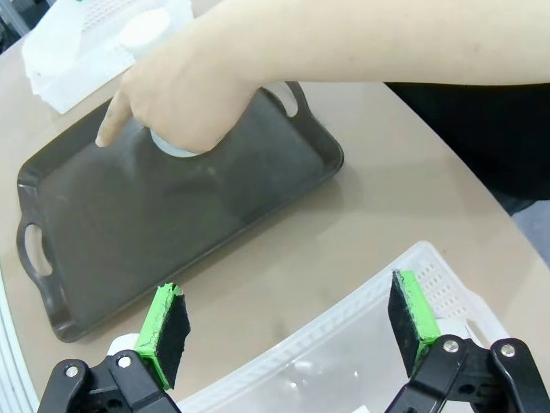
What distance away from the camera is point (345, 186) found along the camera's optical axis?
1.313 ft

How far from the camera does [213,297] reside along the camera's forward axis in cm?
36.9

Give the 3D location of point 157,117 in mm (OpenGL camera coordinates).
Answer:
(-86, 65, -250)

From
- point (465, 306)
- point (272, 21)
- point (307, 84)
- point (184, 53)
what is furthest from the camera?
point (307, 84)

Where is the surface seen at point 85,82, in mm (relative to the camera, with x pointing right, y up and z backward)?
(-298, 193, -494)

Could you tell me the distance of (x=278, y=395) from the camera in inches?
12.57

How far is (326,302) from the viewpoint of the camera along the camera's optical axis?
35.2 cm

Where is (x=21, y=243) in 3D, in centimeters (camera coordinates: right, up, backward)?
(-32.9, -4.9, -38.9)

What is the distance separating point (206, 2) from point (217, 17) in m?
0.457

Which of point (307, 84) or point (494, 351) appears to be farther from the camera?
point (307, 84)

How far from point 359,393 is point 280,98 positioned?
1.173ft

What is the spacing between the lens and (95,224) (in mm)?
419

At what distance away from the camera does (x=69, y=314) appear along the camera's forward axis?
376 millimetres

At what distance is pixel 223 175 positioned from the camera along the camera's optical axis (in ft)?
1.379

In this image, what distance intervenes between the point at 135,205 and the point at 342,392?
0.314m

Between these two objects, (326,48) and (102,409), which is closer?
(102,409)

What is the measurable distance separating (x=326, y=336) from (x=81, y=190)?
1.182ft

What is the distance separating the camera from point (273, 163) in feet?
1.372

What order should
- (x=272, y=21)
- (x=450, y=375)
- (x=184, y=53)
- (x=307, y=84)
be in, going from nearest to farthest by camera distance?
1. (x=450, y=375)
2. (x=272, y=21)
3. (x=184, y=53)
4. (x=307, y=84)

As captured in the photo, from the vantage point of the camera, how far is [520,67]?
17.6 centimetres

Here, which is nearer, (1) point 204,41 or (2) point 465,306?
(1) point 204,41

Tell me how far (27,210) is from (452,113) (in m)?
0.590

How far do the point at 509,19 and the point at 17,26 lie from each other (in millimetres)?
2713
